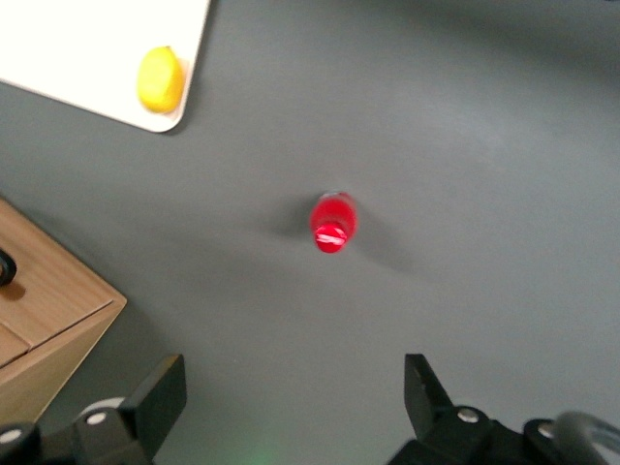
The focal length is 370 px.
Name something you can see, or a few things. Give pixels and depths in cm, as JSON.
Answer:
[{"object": "cabinet", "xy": [47, 319], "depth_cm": 44.4}]

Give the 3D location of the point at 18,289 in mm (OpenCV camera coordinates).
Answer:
(-358, 68, 448)

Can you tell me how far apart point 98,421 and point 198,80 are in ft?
1.598

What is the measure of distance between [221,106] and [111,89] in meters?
0.153

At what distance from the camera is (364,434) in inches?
23.51

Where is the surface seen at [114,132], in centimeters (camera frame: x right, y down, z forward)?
(-28.1, -14.2, 52.2)

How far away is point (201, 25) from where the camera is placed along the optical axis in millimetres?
474

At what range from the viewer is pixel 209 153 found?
0.518 metres

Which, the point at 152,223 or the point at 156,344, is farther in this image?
the point at 156,344

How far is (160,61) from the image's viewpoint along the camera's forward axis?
17.80 inches

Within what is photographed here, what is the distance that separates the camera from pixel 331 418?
595 mm

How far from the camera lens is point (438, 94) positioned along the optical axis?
0.480 meters

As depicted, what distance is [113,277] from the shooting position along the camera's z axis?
1.872 feet

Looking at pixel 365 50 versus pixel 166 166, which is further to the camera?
pixel 166 166

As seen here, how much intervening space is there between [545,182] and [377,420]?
1.419ft

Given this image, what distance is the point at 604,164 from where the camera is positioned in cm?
48.4

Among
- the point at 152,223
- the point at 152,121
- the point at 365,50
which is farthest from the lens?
the point at 152,223

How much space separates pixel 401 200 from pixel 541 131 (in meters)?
0.198
